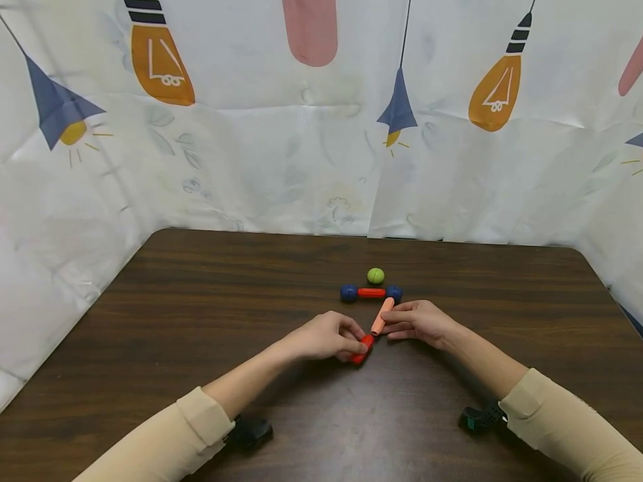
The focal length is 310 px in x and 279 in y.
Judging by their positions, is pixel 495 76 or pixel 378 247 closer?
pixel 495 76

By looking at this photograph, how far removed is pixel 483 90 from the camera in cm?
44.6

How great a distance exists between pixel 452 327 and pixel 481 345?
4.8 centimetres

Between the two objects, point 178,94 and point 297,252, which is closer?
point 178,94

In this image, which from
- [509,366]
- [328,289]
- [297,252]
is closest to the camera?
[509,366]

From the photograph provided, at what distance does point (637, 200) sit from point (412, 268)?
18.42 inches

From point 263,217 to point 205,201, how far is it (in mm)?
123

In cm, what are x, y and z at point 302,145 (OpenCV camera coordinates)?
(-3.4, -20.0, 60.0)

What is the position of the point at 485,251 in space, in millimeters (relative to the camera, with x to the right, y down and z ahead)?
(392, 27, 692)

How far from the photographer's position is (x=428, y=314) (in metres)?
0.47

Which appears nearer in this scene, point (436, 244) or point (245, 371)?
point (245, 371)

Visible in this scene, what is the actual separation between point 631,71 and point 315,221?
628 mm

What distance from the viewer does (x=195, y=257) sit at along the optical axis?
706mm

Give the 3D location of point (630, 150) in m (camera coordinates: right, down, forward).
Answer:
(0.598, -0.198, 0.513)

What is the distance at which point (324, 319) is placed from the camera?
1.510 feet

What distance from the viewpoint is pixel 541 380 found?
0.36 metres

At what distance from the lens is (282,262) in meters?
0.69

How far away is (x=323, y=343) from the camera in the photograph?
0.42 m

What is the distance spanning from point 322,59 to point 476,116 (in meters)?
0.26

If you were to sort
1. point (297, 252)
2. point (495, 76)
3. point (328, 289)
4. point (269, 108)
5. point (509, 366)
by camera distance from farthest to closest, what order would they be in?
point (297, 252) → point (328, 289) → point (269, 108) → point (495, 76) → point (509, 366)

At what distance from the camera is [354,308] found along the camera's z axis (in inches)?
23.26

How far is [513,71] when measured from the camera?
429 millimetres

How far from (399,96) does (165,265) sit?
0.57 metres
